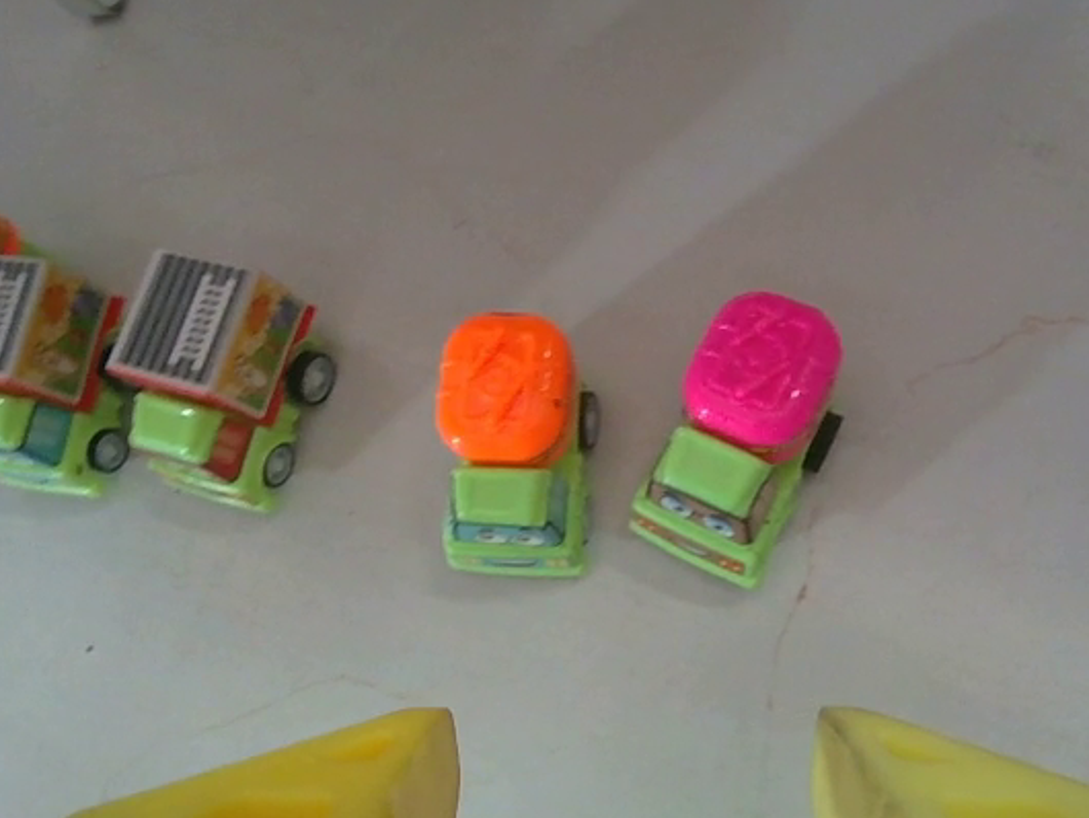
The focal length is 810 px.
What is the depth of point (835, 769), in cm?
8.4
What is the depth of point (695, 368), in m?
0.148
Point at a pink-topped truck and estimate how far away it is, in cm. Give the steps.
Position in the image: (718, 500)
Edges: (691, 562), (805, 305)
Apparent size = sqrt((805 - 691)^2 + (562 - 305)^2) = 281 px
Actual size: about 5.4 cm
Distance = focal length * actual size / apparent size = 810 * 5.4 / 281 = 15.6 cm
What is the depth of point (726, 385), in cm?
14.4
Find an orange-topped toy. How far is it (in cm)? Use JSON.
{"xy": [516, 418], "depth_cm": 14.9}
